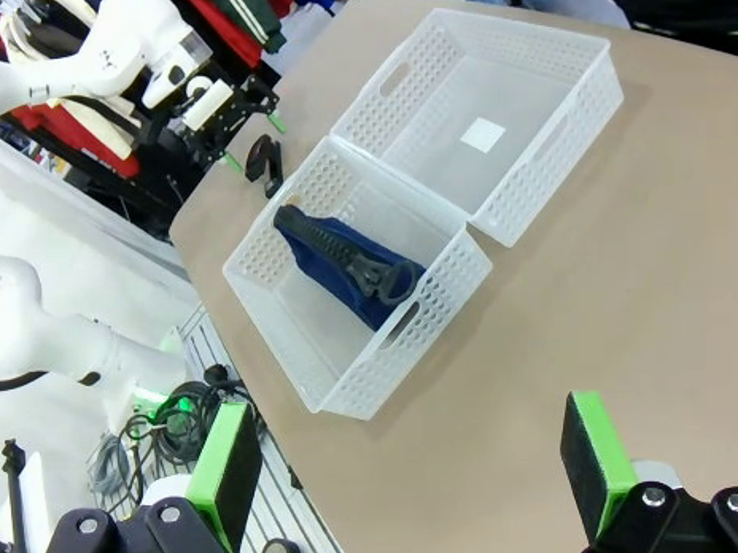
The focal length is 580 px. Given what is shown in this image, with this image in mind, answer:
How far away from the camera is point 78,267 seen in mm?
1923

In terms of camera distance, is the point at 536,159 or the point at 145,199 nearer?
the point at 536,159

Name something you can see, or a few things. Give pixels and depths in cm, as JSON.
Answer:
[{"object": "white label", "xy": [484, 137], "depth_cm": 61.8}]

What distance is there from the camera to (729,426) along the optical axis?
33.3cm

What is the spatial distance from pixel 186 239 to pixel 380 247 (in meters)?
0.488

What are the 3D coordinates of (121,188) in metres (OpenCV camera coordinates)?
(-1.112, -0.383, 2.410)

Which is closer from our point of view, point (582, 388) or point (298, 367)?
point (582, 388)

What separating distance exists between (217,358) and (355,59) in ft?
1.866

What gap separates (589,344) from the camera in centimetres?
43.5

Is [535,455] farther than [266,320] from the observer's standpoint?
No

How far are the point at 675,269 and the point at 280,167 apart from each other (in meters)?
0.628

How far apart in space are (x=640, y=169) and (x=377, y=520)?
0.394 metres

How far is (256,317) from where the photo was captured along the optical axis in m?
0.625

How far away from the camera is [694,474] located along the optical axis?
335 mm

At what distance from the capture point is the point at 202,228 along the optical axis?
96.1cm

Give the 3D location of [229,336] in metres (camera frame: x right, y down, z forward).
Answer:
(-0.188, 0.081, 0.763)

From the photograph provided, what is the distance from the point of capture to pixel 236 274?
2.314 feet

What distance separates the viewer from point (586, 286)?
0.460m
